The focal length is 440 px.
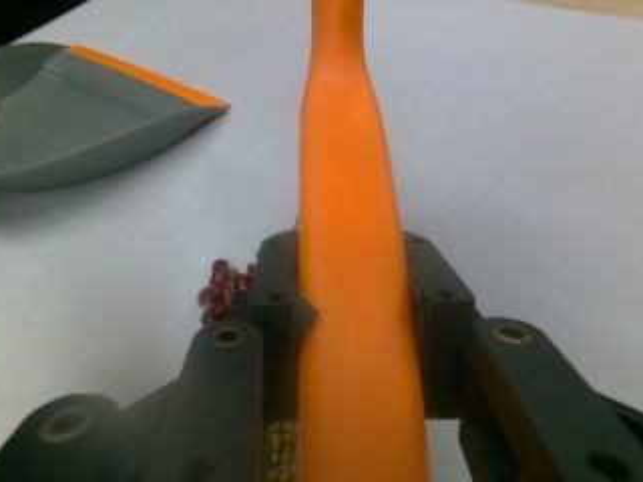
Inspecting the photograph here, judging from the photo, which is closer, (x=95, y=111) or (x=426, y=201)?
(x=426, y=201)

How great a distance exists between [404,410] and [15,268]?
0.216 meters

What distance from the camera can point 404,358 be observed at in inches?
2.98

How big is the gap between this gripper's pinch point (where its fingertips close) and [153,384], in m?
0.098

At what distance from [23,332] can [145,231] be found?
6.9 centimetres

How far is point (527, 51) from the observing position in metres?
0.277

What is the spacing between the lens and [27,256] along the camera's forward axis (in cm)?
21.3

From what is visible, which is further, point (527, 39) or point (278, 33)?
point (278, 33)

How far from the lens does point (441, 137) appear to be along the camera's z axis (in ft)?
0.771

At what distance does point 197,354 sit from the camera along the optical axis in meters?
0.066

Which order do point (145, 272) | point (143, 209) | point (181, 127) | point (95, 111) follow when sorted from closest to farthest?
point (145, 272) → point (143, 209) → point (181, 127) → point (95, 111)

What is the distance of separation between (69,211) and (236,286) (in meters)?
0.114

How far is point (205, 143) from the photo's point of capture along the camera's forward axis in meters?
0.253

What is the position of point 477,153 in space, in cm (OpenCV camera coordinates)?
(7.9, -4.4, 22.5)

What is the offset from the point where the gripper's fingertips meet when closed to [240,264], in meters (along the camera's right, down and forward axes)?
(-0.041, 0.002, 0.084)

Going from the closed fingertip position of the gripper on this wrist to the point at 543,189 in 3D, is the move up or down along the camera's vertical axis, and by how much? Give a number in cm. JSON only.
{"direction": "up", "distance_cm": 3.2}

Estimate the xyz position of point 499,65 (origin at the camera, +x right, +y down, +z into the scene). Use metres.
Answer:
(0.108, -0.108, 0.271)

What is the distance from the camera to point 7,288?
20.1cm

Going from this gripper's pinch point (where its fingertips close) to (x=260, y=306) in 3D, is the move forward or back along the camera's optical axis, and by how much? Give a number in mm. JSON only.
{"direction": "back", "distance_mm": 37}

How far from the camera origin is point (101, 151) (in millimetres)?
221

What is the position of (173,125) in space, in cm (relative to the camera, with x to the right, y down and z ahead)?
(-8.4, -6.6, 24.3)

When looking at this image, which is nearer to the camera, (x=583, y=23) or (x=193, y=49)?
(x=583, y=23)

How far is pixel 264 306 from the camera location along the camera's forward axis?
7.5 centimetres

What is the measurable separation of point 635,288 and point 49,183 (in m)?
0.279

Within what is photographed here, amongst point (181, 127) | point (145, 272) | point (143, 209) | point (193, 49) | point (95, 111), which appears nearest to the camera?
point (145, 272)

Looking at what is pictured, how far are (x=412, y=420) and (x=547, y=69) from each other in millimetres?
262

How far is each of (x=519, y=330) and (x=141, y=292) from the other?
0.165 metres
